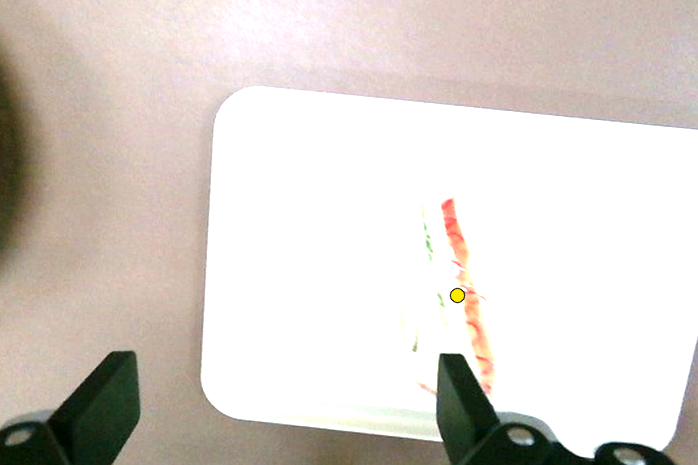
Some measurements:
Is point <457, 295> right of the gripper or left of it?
Right
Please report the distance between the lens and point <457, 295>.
13.1 inches
